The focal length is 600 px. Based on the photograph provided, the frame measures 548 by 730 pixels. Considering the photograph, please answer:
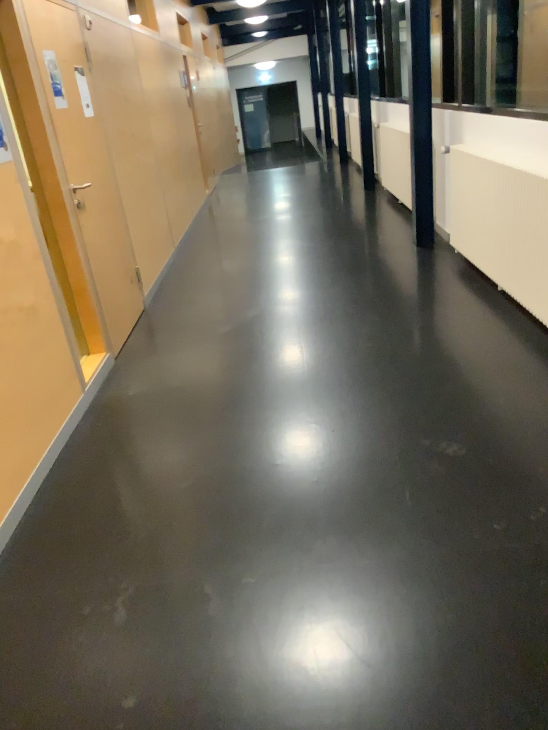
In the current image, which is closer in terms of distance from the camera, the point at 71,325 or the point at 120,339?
the point at 71,325

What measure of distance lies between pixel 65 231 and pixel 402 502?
7.45 ft

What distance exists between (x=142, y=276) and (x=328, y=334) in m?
1.83

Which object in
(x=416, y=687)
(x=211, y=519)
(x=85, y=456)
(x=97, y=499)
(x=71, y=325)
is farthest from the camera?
(x=71, y=325)

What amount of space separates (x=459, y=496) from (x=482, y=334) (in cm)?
148

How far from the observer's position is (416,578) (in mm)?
1826

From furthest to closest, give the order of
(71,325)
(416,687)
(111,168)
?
(111,168) → (71,325) → (416,687)

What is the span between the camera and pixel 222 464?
254 centimetres

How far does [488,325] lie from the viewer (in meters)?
3.50

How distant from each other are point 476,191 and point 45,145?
2.63 metres

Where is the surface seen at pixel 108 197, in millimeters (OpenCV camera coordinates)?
(-1115, -1089, 4105)

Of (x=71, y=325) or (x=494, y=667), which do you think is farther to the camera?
(x=71, y=325)

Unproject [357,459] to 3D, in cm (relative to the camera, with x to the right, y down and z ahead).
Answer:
(34, 41, 245)

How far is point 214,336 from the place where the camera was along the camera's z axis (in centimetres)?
389

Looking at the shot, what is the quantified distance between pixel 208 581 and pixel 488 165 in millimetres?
3063

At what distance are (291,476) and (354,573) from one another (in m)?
0.59

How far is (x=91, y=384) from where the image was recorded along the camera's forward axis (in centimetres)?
335

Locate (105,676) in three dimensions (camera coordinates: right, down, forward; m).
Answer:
(-0.46, 0.88, 1.66)

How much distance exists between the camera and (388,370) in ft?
10.3

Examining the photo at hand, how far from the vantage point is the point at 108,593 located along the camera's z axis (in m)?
1.95

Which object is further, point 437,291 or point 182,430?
point 437,291

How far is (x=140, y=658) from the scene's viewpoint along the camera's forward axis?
1.70 metres

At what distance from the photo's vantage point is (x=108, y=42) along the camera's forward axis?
177 inches
